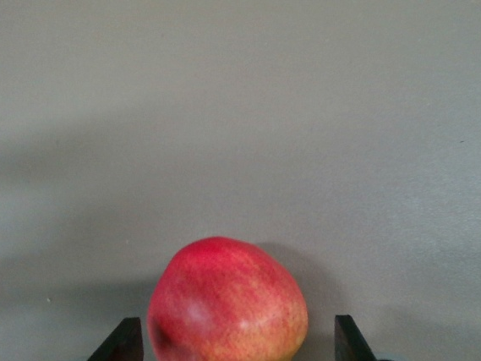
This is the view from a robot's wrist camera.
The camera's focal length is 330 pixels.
> alignment move for the red fruit at (228, 319)? Use a full sentence.
Lining up the fingers on the red fruit at (228, 319) means moving them 0.3 cm left and 1.5 cm up.
> Work out how far the red fruit at (228, 319) is from the camera's viewpoint. Use a full sentence.
From the look of it, the red fruit at (228, 319) is 13.4 cm from the camera.
